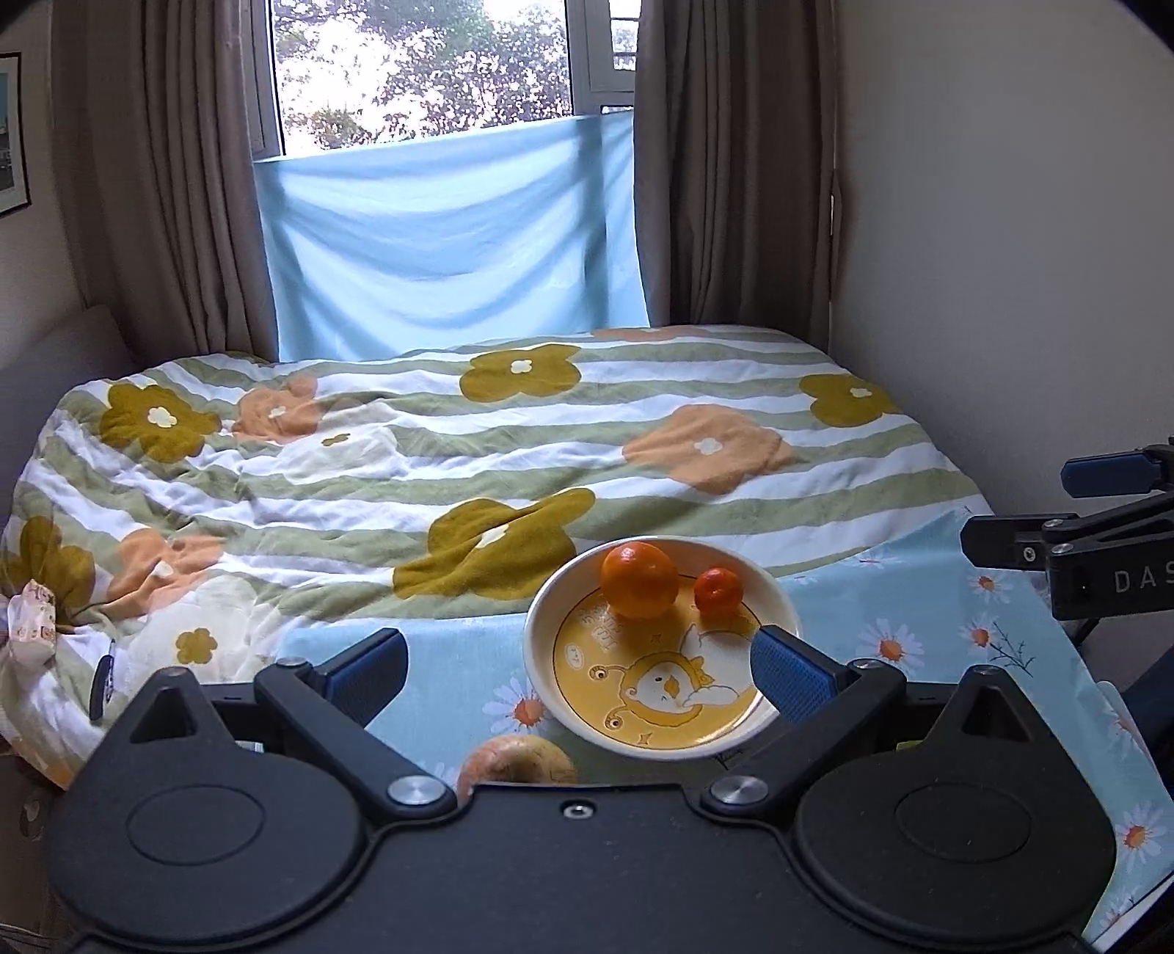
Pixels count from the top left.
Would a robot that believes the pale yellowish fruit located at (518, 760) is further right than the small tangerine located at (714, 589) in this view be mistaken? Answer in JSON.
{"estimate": "yes"}
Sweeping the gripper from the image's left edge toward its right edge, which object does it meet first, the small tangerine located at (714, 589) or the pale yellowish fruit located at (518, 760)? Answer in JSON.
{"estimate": "the pale yellowish fruit"}
